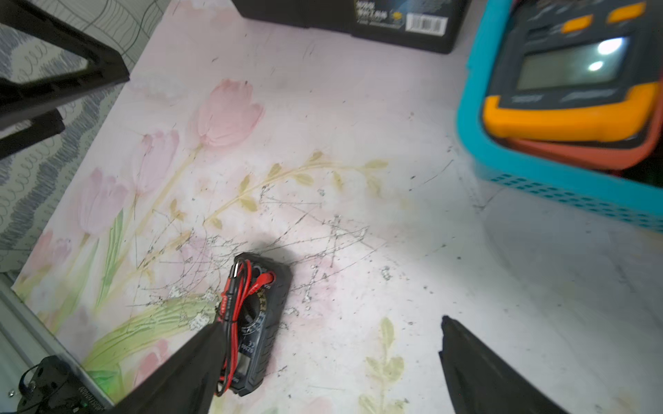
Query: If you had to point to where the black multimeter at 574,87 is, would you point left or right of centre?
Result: Right.
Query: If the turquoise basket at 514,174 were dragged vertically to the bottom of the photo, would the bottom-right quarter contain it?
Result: Yes.
